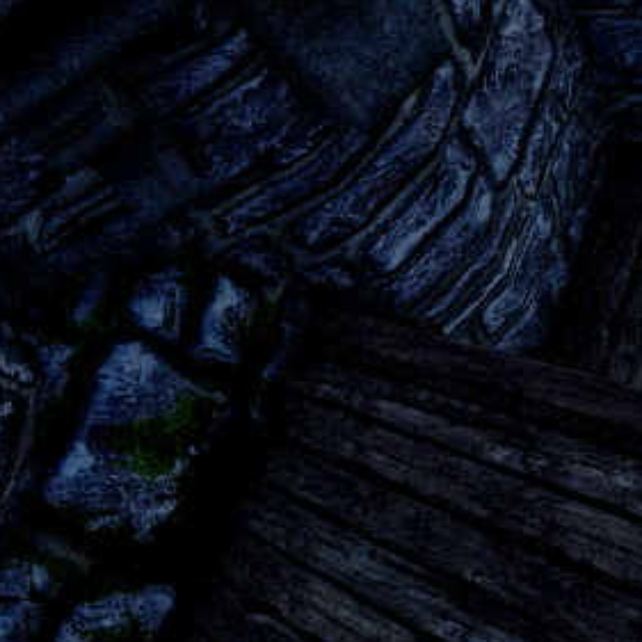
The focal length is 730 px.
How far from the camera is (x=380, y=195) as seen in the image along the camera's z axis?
375 centimetres

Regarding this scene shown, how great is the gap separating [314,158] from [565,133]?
255 cm

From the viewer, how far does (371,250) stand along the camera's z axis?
3970 mm

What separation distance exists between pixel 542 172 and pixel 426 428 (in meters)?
2.33

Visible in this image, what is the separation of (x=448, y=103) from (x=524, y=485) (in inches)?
73.2

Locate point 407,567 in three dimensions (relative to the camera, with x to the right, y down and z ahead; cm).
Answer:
(30, 94, 323)

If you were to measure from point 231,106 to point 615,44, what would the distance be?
3.24m

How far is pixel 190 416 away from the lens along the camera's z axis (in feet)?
11.2

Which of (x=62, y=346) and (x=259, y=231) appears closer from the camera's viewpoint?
(x=62, y=346)

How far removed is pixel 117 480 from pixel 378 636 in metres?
1.18

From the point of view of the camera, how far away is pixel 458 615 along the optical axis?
3087mm

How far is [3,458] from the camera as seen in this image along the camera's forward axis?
120 inches

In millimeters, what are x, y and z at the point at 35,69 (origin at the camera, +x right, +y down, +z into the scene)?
(-935, -827, 2183)

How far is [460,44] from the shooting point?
3.82 meters

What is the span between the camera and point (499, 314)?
504 centimetres

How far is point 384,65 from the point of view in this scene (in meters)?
2.68

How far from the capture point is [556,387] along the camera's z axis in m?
3.26

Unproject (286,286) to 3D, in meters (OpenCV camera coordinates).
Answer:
(-0.20, -0.20, 3.88)

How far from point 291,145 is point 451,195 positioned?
3.89ft
